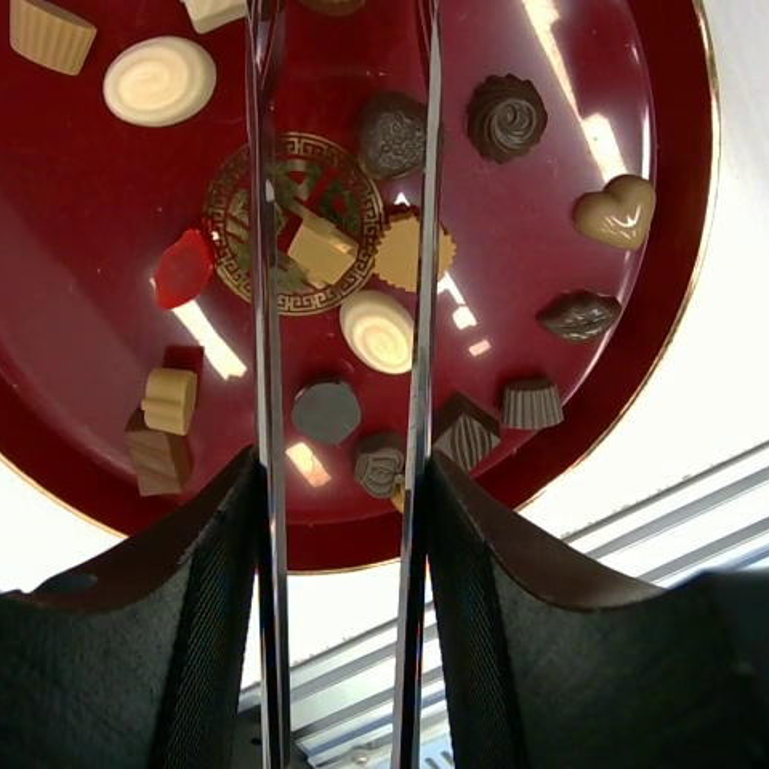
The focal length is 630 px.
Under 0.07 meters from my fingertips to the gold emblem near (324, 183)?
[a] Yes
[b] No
[b] No
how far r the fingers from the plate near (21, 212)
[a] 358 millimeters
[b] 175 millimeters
[b] 175 millimeters
